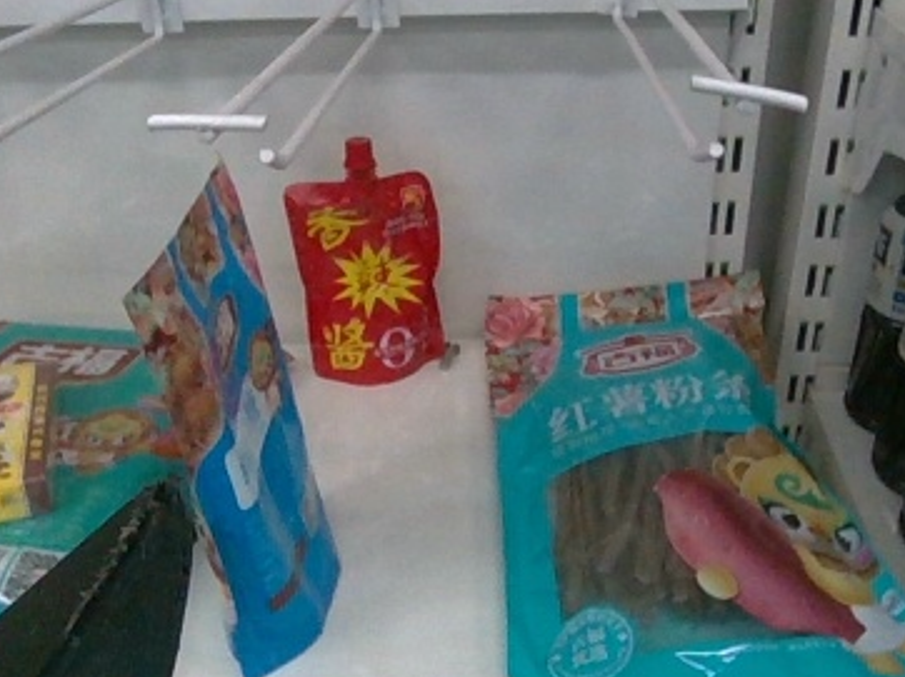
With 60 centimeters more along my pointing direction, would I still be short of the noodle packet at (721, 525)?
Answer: No
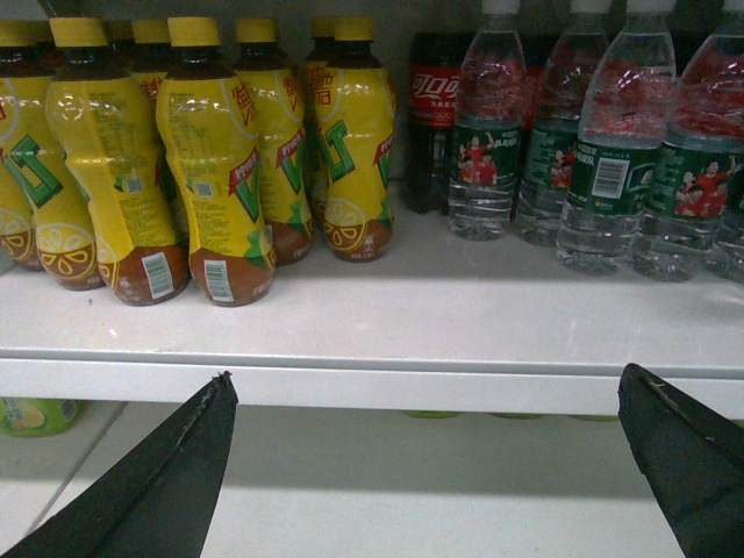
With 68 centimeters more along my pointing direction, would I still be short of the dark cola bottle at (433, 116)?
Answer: No
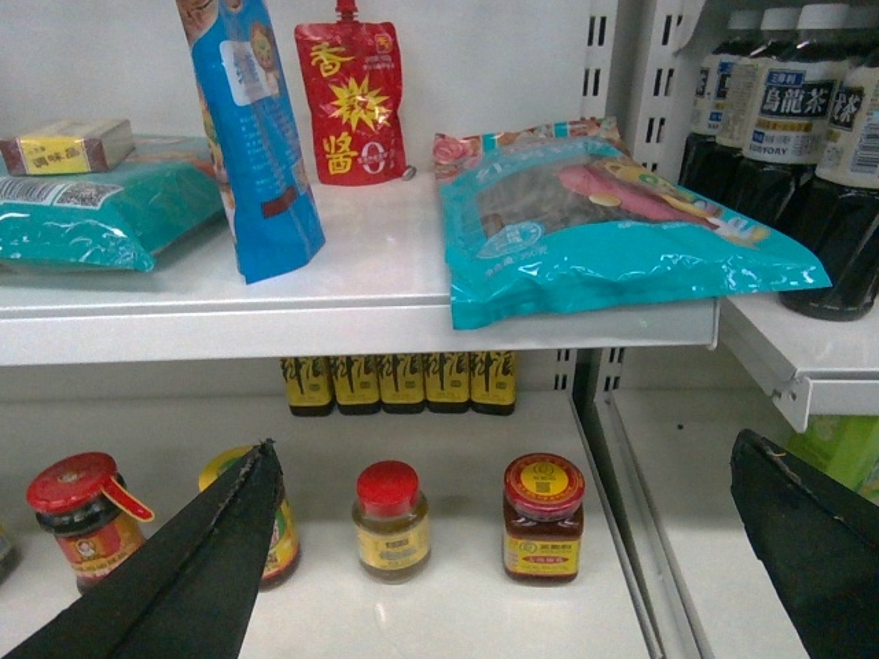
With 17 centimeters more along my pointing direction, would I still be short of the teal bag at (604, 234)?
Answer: Yes
